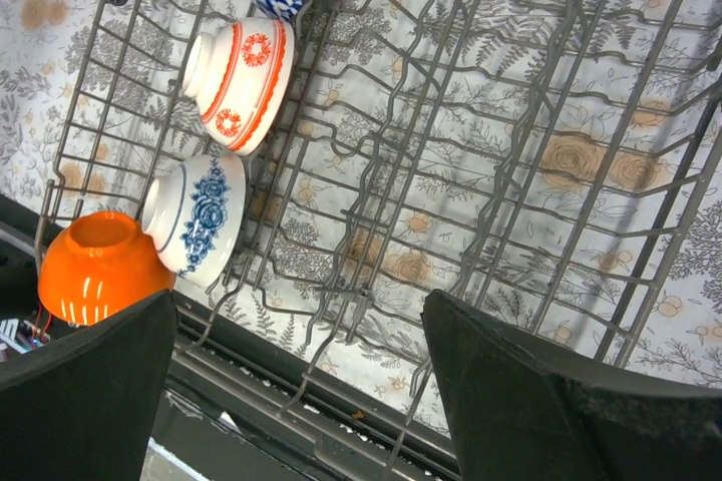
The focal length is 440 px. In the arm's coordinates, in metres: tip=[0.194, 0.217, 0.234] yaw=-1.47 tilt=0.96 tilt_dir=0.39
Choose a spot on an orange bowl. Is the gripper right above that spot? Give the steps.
Orange bowl: pixel (103, 271)
Going straight down, the gripper lands at: (405, 274)
Offset right in the picture ≈ -0.222 m
Offset up in the picture ≈ 0.005 m
Picture right, in the arm's axes = (cos(yaw), sin(yaw)) = (cos(-1.47), sin(-1.47)) = (0.101, -0.995)
Picture up, in the arm's axes = (-sin(yaw), cos(yaw)) = (0.995, 0.101)
Move = offset right · picture right + offset up · picture up = -0.222 · (0.101, -0.995) + 0.005 · (0.995, 0.101) = (-0.017, 0.221) m
Goal = tip + move = (0.194, 0.217) + (-0.017, 0.221) = (0.177, 0.438) m
Length of the move = √((-0.017)² + 0.221²) = 0.222 m
Lined up (within 0.02 m)? 0.222 ≥ 0.02, so no
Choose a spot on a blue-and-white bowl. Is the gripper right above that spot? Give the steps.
Blue-and-white bowl: pixel (192, 215)
Going straight down, the gripper lands at: (405, 274)
Offset right in the picture ≈ -0.140 m
Offset up in the picture ≈ 0.046 m
Picture right, in the arm's axes = (cos(yaw), sin(yaw)) = (cos(-1.47), sin(-1.47)) = (0.101, -0.995)
Picture up, in the arm's axes = (-sin(yaw), cos(yaw)) = (0.995, 0.101)
Move = offset right · picture right + offset up · picture up = -0.140 · (0.101, -0.995) + 0.046 · (0.995, 0.101) = (0.032, 0.144) m
Goal = tip + move = (0.194, 0.217) + (0.032, 0.144) = (0.226, 0.361) m
Length of the move = √(0.032² + 0.144²) = 0.148 m
Lined up (within 0.02 m)? 0.148 ≥ 0.02, so no
